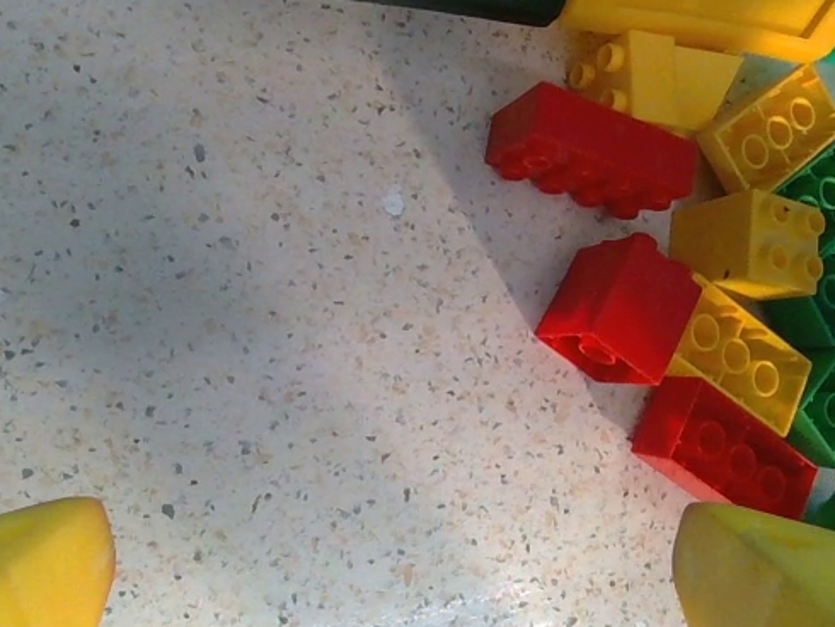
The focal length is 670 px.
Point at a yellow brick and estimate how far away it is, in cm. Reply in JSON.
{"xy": [750, 239], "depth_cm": 22.3}
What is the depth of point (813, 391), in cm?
24.5
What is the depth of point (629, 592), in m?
0.237
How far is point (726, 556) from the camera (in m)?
0.079
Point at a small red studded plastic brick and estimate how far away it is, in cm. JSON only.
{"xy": [622, 307], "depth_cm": 20.9}
